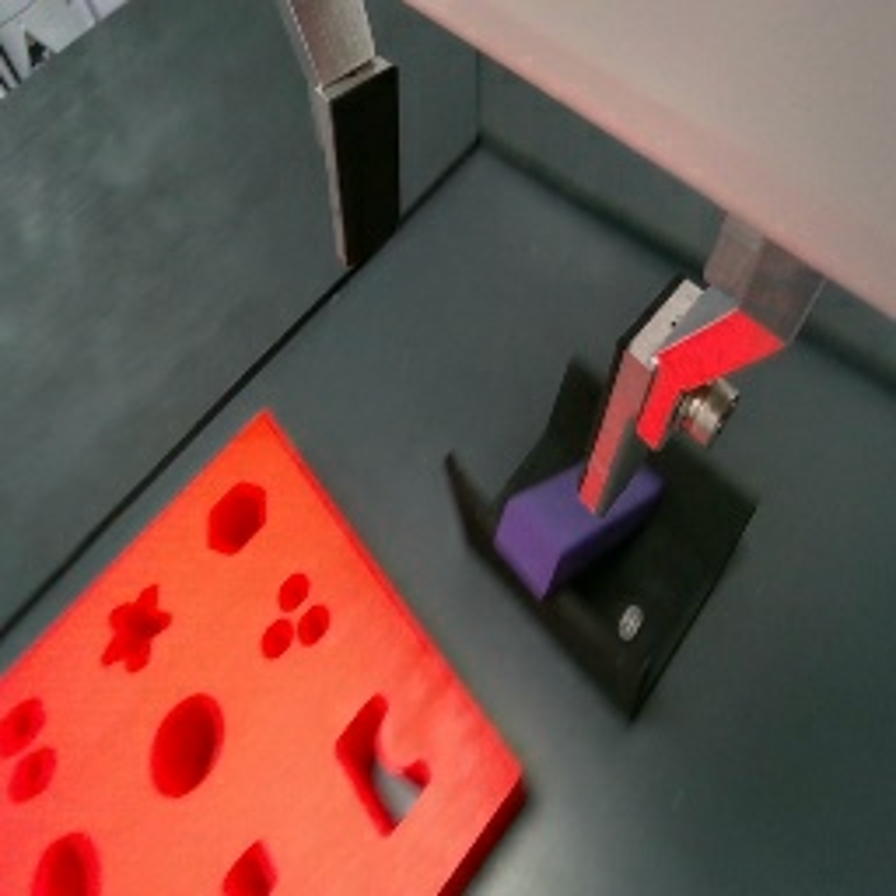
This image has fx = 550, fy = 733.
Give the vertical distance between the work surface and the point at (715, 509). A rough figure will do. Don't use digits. Three centimetres.
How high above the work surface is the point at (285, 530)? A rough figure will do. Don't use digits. Five centimetres.
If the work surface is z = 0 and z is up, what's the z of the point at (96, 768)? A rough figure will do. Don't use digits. Five centimetres.
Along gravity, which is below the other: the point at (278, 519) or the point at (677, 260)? The point at (677, 260).
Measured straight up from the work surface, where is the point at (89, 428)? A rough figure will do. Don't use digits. Four centimetres.
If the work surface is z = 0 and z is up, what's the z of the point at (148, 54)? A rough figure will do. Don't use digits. Fourteen centimetres.
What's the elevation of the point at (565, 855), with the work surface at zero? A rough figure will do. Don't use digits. Zero centimetres.
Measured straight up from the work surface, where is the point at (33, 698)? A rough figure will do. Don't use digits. Five centimetres.
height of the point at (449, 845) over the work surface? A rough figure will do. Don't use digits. Five centimetres.
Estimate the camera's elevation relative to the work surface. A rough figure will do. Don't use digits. Thirty-one centimetres.
